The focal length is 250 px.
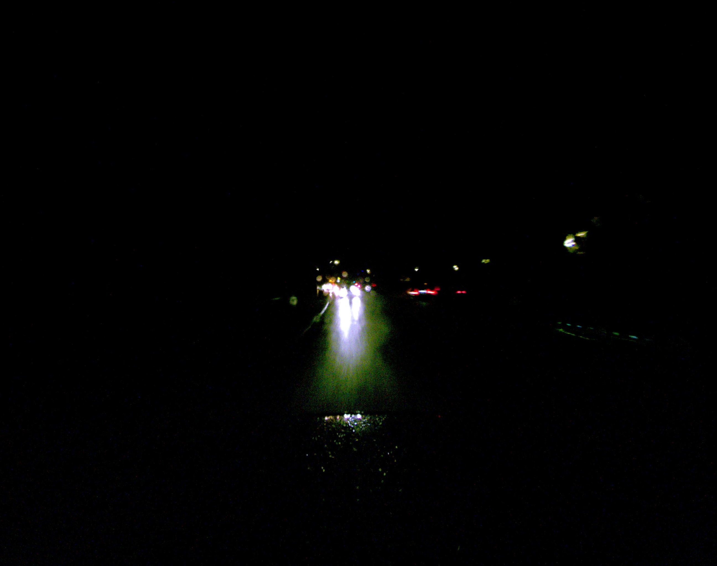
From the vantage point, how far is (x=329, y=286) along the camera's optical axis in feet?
230

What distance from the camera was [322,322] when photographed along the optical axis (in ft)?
36.5

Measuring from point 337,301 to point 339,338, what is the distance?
16123 millimetres

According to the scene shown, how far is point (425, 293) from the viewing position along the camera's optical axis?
1809 cm

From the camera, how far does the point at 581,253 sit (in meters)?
37.0

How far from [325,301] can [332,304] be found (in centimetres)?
122

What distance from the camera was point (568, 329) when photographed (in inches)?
321

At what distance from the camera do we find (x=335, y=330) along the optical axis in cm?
917

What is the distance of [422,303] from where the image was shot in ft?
66.2

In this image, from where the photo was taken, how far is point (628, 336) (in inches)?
280

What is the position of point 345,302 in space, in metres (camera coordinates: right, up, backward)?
(-1.29, -1.47, -22.65)

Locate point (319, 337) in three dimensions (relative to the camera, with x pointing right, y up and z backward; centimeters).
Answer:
(-129, -166, -804)

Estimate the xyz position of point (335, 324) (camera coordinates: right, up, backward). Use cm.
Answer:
(-104, -163, -1059)

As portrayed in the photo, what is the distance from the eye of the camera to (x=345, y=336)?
811 cm
